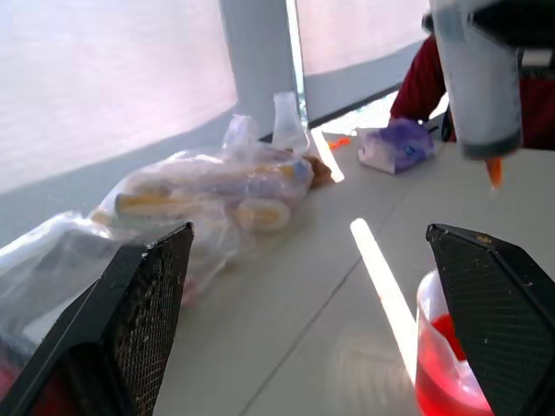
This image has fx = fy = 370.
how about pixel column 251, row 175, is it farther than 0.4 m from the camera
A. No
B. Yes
B.
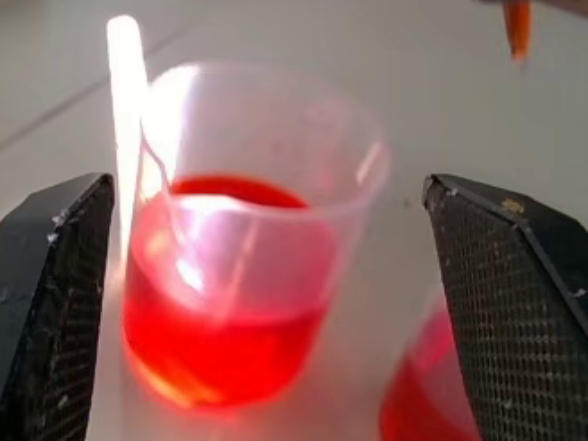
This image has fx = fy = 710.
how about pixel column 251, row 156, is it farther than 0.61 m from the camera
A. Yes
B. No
B.
